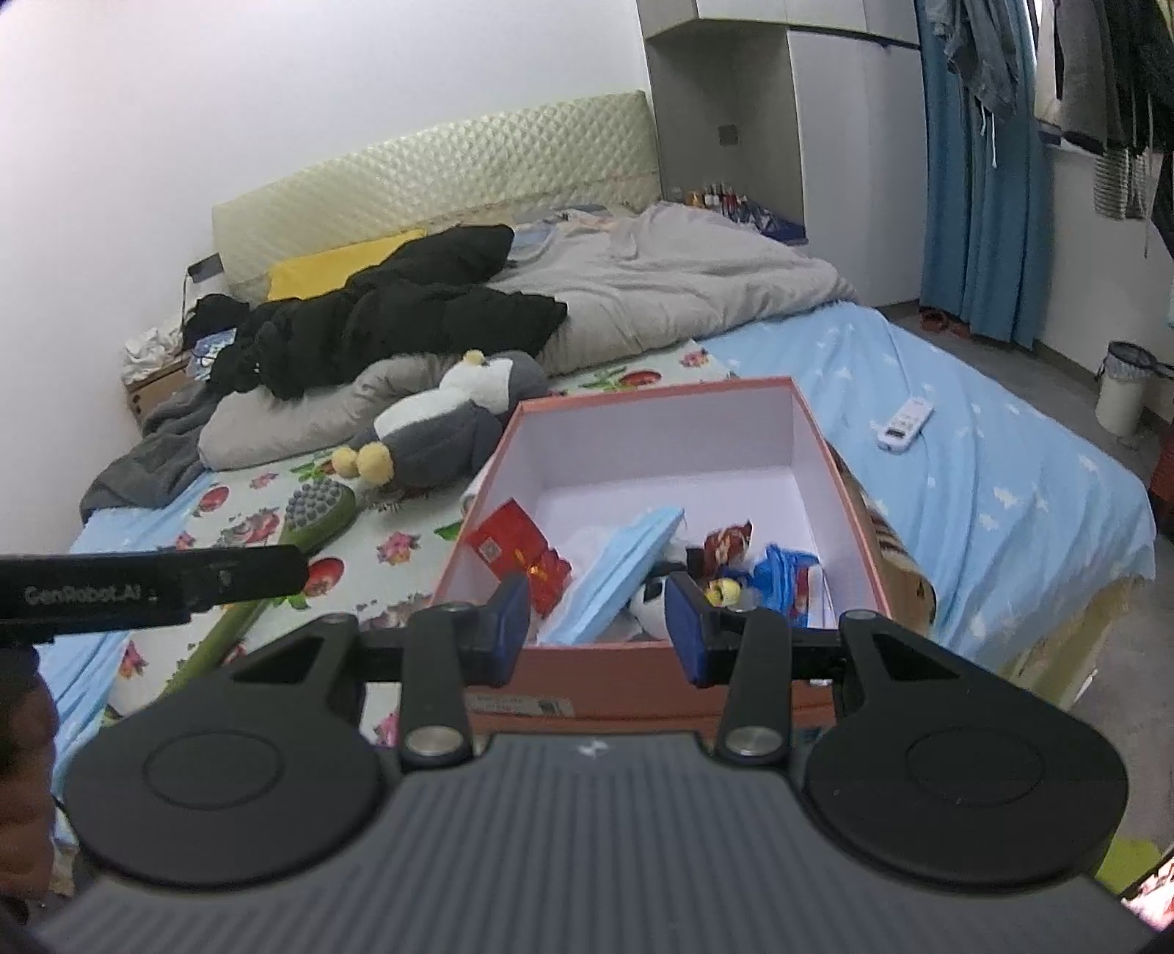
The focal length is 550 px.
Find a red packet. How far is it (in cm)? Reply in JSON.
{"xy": [507, 538], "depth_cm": 44.9}
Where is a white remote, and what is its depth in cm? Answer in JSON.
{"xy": [915, 412], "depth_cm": 64.7}
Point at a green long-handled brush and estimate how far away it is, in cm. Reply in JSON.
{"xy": [320, 508], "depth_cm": 64.0}
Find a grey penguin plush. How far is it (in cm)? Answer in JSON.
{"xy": [438, 435], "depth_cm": 64.5}
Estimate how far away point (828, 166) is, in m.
1.752
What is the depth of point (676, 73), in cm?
183.1
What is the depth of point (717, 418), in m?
0.591
